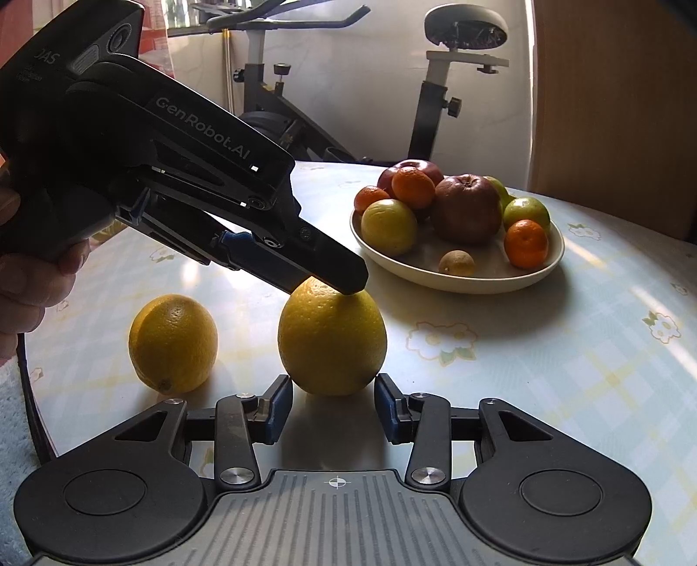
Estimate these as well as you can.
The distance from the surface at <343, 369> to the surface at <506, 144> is 107.0 cm.
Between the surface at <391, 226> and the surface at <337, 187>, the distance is 21.3 cm.
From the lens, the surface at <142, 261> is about 33.2 cm away.
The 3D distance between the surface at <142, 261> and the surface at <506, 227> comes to 39.0 cm.
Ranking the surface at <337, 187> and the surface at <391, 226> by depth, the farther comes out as the surface at <337, 187>.
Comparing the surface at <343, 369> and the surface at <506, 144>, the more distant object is the surface at <506, 144>.
